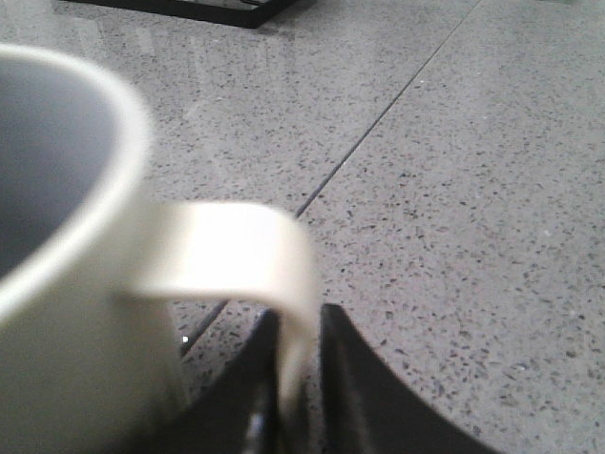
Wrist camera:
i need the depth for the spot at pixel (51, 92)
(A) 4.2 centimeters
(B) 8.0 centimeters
B

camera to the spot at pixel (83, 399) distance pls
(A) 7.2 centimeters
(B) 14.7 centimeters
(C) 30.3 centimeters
A

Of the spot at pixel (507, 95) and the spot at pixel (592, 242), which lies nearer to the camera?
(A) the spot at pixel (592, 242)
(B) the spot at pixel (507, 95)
A

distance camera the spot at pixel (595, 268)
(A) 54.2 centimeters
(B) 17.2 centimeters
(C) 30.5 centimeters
B

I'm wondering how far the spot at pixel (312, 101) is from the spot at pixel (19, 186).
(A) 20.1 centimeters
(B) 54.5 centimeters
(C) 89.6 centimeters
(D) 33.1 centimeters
A

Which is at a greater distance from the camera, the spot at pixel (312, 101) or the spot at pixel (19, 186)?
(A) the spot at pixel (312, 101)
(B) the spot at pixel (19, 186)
A

